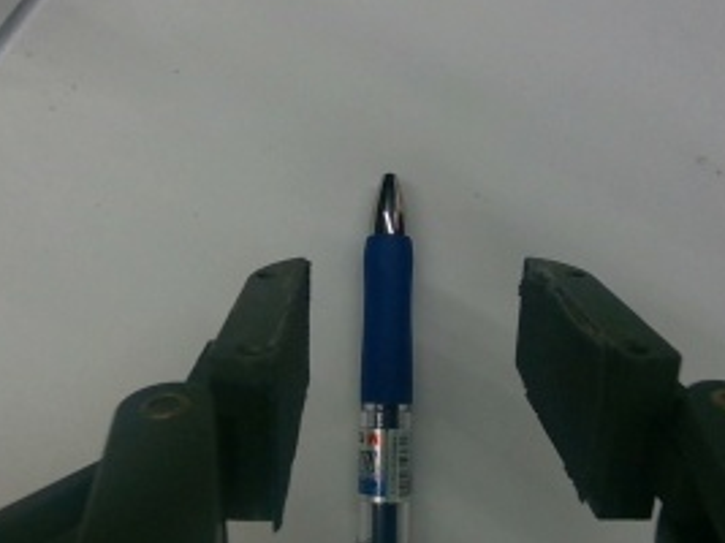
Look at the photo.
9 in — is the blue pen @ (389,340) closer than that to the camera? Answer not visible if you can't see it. yes
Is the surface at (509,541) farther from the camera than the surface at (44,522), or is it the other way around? Probably the surface at (509,541).
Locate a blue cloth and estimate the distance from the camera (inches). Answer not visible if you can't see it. not visible
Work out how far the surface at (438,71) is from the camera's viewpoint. Depth: 6.1 in.
